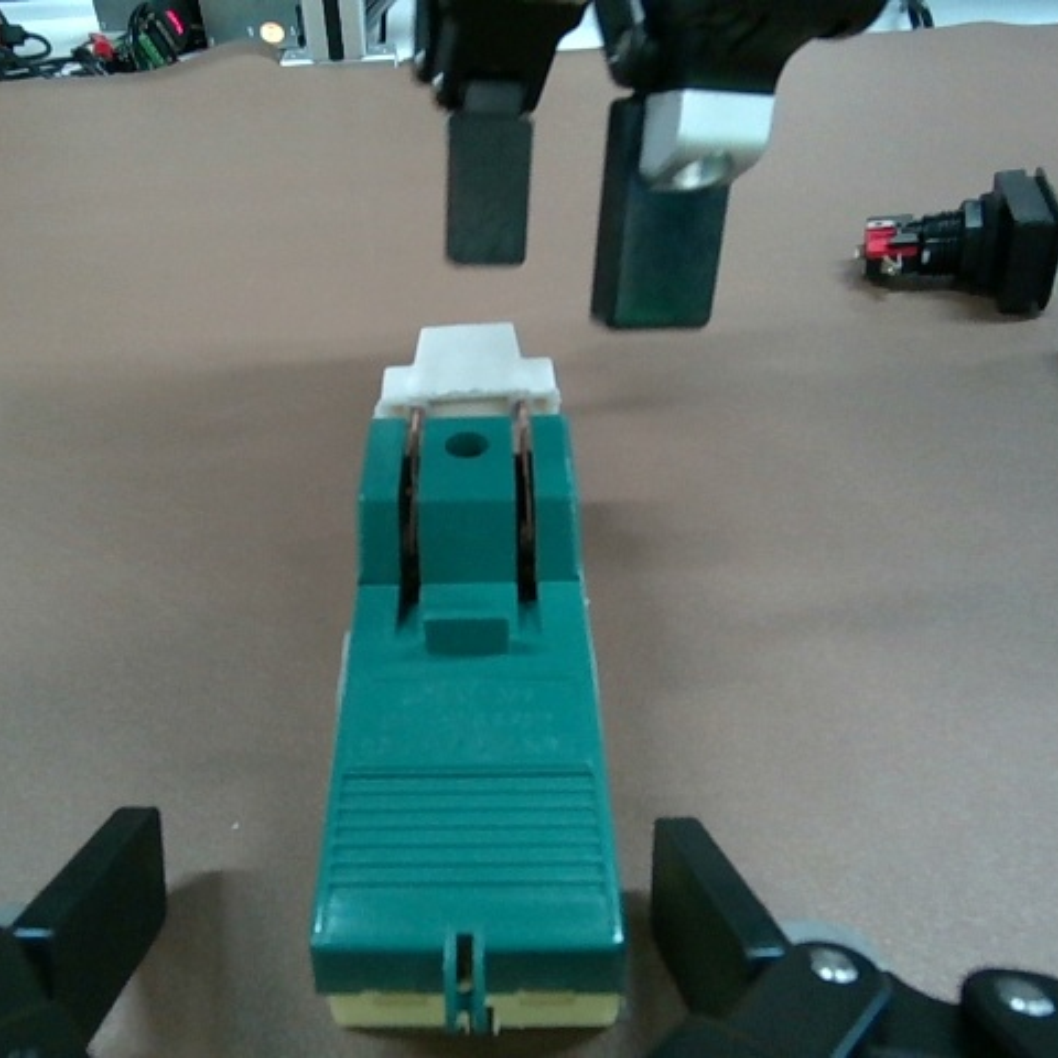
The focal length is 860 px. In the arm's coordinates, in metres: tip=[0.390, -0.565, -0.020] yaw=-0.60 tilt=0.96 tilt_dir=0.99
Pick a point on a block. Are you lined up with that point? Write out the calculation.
Block: pixel (468, 728)
Where the gripper would land if lowered vertically: (409, 861)
Error right in the picture ~ 0.013 m
Error up in the picture ~ -0.001 m
Picture right, in the arm's axes = (cos(yaw), sin(yaw)) = (cos(-0.60), sin(-0.60)) = (0.825, -0.565)
Picture up, in the arm's axes = (-sin(yaw), cos(yaw)) = (0.565, 0.825)
Move = error right * picture right + error up * picture up = 0.013 * (0.825, -0.565) + (-0.001) * (0.565, 0.825) = (0.010, -0.008) m
New position = tip + move = (0.390, -0.565) + (0.010, -0.008) = (0.400, -0.573) m
Distance to move = sqrt(0.010**2 + (-0.008)**2) = 0.013 m
Lined up (within 0.02 m)? 0.013 < 0.02, so yes
